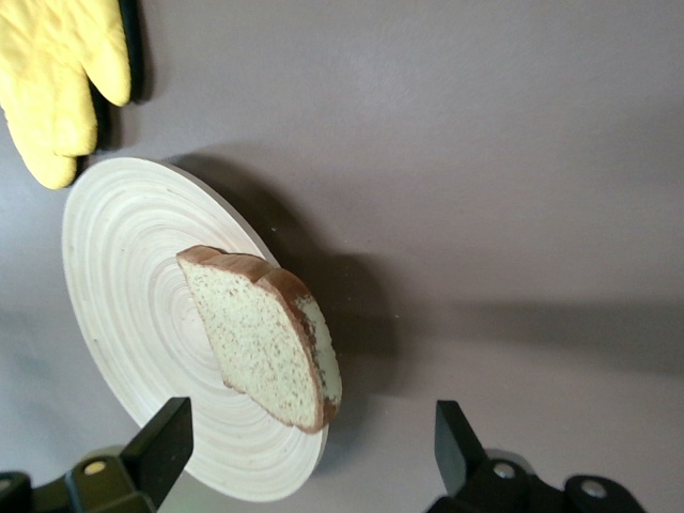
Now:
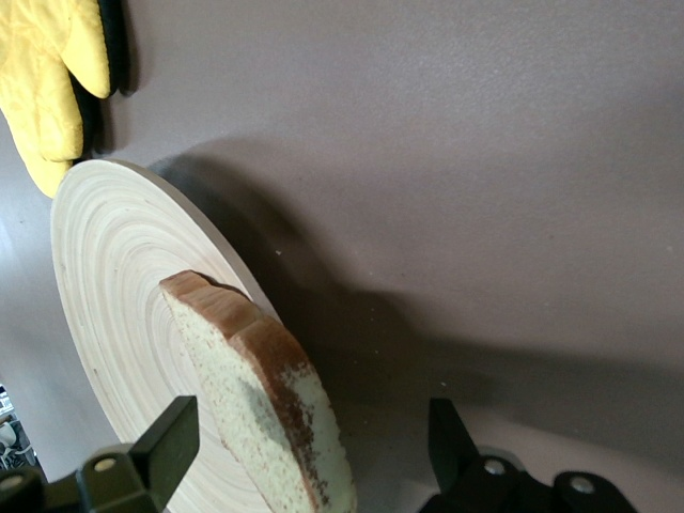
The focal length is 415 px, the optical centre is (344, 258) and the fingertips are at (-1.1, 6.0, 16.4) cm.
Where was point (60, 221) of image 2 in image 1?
[75, 208]
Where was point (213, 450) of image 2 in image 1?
[210, 399]
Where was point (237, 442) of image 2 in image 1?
[245, 373]
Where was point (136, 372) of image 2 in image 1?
[135, 339]
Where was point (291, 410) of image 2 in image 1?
[302, 323]
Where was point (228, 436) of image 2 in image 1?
[234, 373]
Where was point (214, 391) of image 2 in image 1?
[225, 335]
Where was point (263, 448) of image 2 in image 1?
[275, 361]
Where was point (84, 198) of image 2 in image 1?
[104, 188]
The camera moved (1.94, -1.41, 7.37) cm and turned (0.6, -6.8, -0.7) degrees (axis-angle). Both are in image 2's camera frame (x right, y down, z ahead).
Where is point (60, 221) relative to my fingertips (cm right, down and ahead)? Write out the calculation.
Match in image 1: (75, 208)
Lens distortion: small
With the camera's turn undone = (75, 208) rotated by (-0.6, 6.8, 0.7) degrees = (141, 213)
Disparity in x = 141 - 60 = 81 px
Pixels from centre = 141 - 344 = -203 px
Depth = (focal length * move right - pixels from centre * move ahead) / disparity = (415 * 1.94 - (-203) * 7.37) / 81 = (805.1 - (-1496.11)) / 81 = 2301.21 / 81 = 28.4 cm
Right of the camera: about -19.7 cm
Down from the camera: about -2.5 cm
From the fingertips = (right, down, depth) - fingertips = (-19.7, -2.5, 28.4) - (-1.1, 6.0, 16.4) = (-18.6, -8.5, 12.0) cm
Between the fingers? no
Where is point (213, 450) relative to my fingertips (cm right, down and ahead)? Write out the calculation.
Match in image 1: (210, 399)
Lens distortion: small
With the camera's turn undone = (210, 399) rotated by (-0.6, 6.8, 0.7) degrees = (261, 398)
Disparity in y = 398 - 450 = -52 px
Pixels from centre = 398 - 258 = 140 px
Depth = (focal length * move down - pixels from centre * move ahead) / disparity = (415 * (-1.41) - 140 * 7.37) / (-52) = (-585.15 - 1031.8) / (-52) = -1616.95 / (-52) = 31.1 cm
Right of the camera: about -10.0 cm
Down from the camera: about 14.6 cm
From the fingertips = (right, down, depth) - fingertips = (-10.0, 14.6, 31.1) - (-1.1, 6.0, 16.4) = (-8.9, 8.6, 14.7) cm
Between the fingers? no
